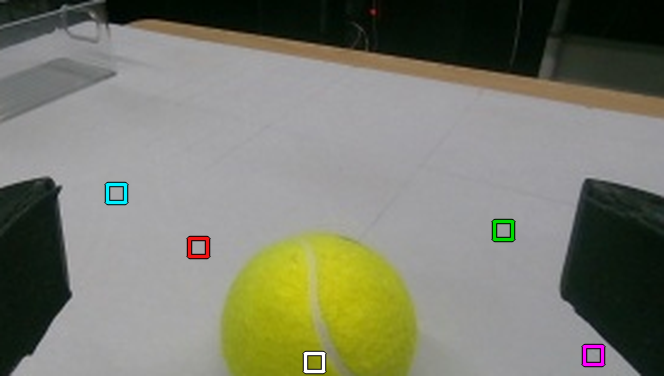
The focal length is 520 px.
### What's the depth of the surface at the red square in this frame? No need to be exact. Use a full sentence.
The surface at the red square appears at a camera distance of 269 millimetres.

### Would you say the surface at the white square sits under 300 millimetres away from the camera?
Yes.

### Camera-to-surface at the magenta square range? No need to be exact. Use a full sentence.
The estimated depth of the surface at the magenta square from the camera is 221 millimetres.

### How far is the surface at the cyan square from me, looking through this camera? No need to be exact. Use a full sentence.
The surface at the cyan square appears at a camera distance of 309 millimetres.

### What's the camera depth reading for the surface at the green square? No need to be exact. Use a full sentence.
The camera sees the surface at the green square at a depth of 290 millimetres.

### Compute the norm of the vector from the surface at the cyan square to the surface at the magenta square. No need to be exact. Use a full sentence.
Measured point to point, the surface at the cyan square and the surface at the magenta square are 259 millimetres apart.

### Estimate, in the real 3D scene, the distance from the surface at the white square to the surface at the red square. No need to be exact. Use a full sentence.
From the surface at the white square to the surface at the red square it is 137 millimetres.

